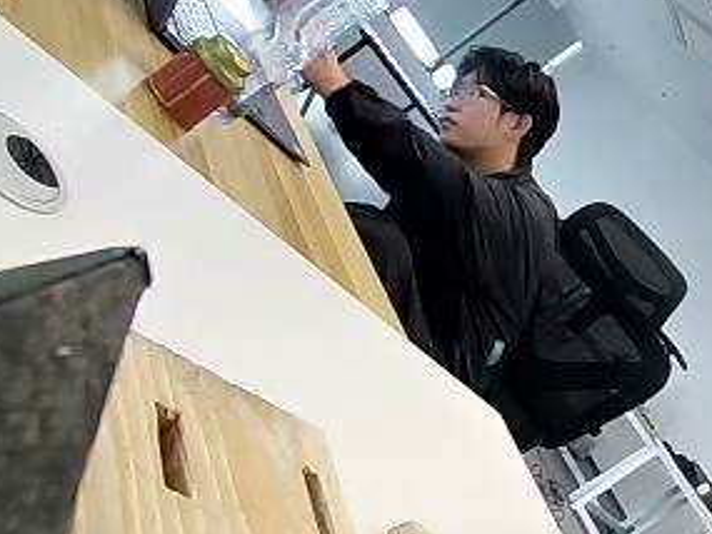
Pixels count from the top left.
How far away does the surface at (303, 168) sit from the point where this was shot (centimetres)? Answer: 89.4
Which is more close to camera, the surface at (96, 263) or the surface at (193, 101)? Answer: surface at (96, 263)
How far away does the surface at (126, 492) sit from the point where this was shot (centimetres)? Answer: 24.7
Is the distance from the camera to the surface at (88, 407) smaller than the distance from the camera to the surface at (143, 398)? Write 1 for yes and 0 for no. Answer: 1
Find the depth of the surface at (21, 420). Use centimetres. Answer: 7.3
